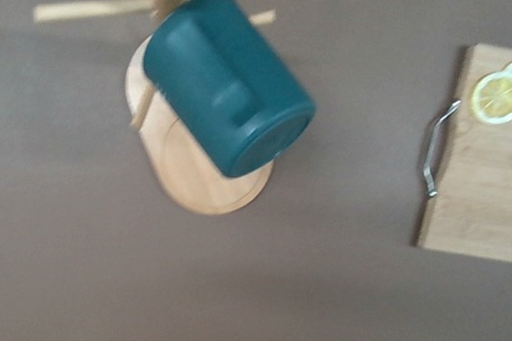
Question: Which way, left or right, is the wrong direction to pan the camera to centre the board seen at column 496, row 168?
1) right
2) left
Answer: 2) left

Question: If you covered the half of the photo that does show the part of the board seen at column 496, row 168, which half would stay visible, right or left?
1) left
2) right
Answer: 1) left

